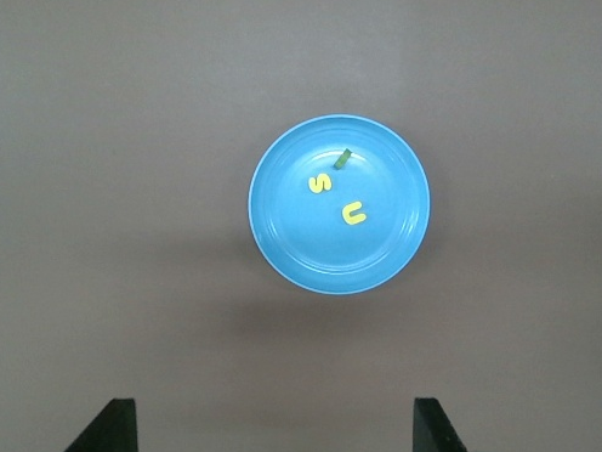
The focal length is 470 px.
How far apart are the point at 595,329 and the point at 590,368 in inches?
1.99

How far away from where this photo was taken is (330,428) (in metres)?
0.583

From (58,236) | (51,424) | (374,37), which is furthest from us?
(51,424)

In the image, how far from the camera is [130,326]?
0.565 m

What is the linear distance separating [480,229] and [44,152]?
504 millimetres

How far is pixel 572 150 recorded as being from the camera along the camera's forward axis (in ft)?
1.716

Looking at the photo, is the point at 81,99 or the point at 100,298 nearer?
the point at 81,99

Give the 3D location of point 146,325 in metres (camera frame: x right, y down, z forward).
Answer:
(-0.186, 0.119, 0.565)

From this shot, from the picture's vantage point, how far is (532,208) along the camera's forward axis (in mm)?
535

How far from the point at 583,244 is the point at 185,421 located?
0.525 metres

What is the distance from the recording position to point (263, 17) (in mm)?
505

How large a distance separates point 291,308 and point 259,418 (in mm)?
150

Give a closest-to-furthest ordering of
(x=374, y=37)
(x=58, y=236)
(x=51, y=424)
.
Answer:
(x=374, y=37), (x=58, y=236), (x=51, y=424)

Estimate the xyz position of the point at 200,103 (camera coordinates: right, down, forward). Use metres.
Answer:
(-0.111, -0.135, 0.521)

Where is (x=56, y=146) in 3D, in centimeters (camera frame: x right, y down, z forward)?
(-27.6, -9.0, 53.1)

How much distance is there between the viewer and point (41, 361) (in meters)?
0.574

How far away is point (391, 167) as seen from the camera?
1.702 ft

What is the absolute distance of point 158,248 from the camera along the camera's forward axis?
1.800 ft

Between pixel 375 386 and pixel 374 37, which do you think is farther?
pixel 375 386

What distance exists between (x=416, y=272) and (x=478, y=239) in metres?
0.080

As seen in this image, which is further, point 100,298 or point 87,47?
point 100,298

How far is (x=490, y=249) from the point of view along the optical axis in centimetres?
54.3

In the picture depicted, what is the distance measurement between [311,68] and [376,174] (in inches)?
5.34
